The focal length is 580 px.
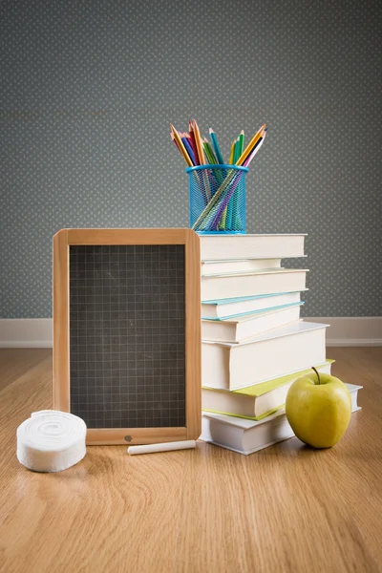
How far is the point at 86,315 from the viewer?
1.04 meters

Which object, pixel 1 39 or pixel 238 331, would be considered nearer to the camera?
pixel 238 331

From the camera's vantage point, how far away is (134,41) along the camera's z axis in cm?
232

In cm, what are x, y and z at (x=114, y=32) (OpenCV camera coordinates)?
(-31, -102, 232)

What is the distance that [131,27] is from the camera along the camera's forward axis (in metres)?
2.32

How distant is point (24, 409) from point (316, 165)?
1.56 m

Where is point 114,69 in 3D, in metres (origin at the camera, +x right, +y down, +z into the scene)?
(-0.31, -0.88, 2.33)

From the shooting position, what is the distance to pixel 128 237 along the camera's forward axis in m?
1.04

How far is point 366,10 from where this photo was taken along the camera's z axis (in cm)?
231

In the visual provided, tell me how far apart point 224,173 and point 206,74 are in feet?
4.10

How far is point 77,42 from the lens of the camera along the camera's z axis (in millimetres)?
2322

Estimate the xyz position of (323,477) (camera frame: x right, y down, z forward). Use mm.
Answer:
(207, 298, 901)

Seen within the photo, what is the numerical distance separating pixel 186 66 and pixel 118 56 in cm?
28

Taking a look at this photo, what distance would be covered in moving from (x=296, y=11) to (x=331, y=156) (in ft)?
1.95

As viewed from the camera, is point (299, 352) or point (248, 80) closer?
point (299, 352)

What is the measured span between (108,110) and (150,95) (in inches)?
7.1

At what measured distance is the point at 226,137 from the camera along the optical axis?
7.72 feet

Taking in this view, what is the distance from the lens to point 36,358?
2.08 m

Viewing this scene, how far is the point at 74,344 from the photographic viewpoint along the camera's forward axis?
1039 mm

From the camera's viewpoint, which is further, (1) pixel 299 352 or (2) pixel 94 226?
(2) pixel 94 226

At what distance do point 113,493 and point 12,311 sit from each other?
5.51 feet
